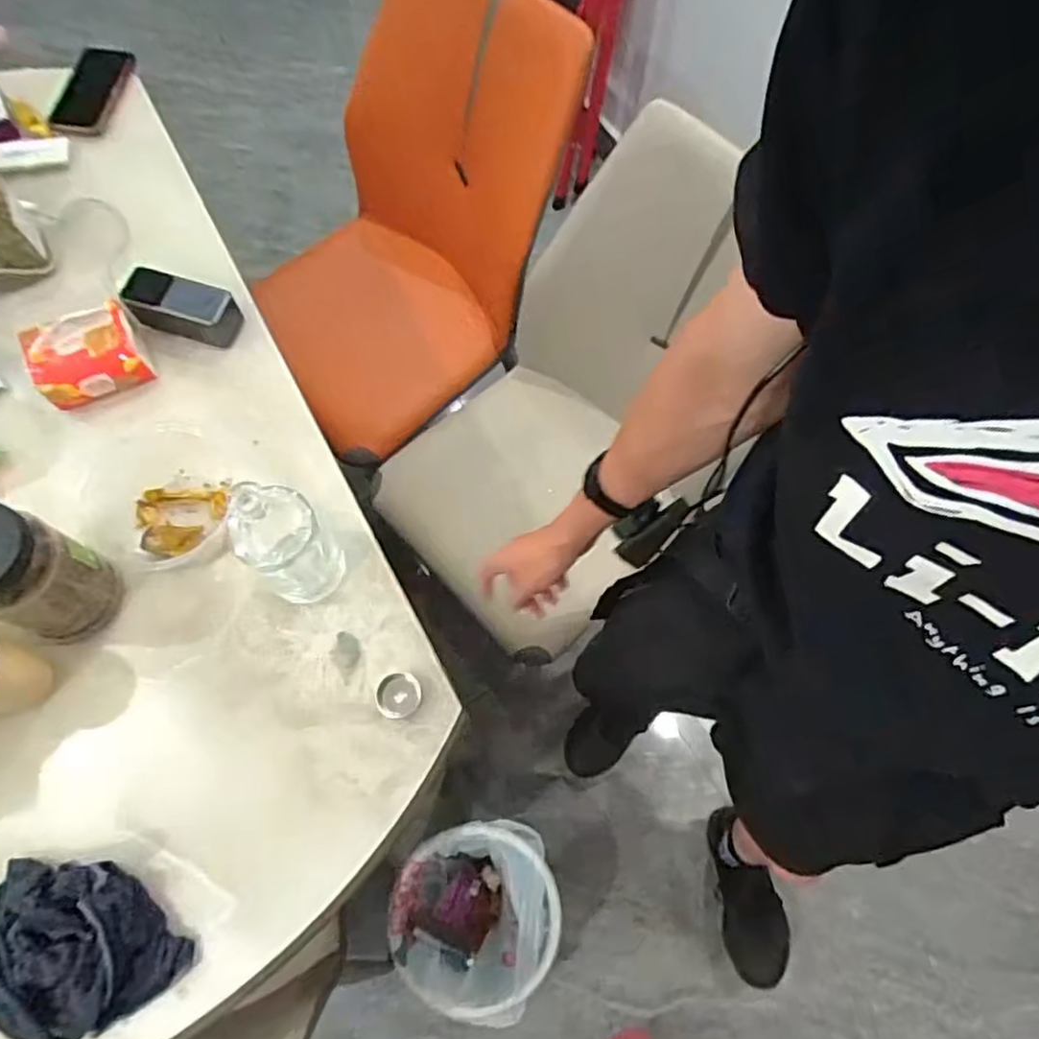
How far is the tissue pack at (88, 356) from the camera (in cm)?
80.1
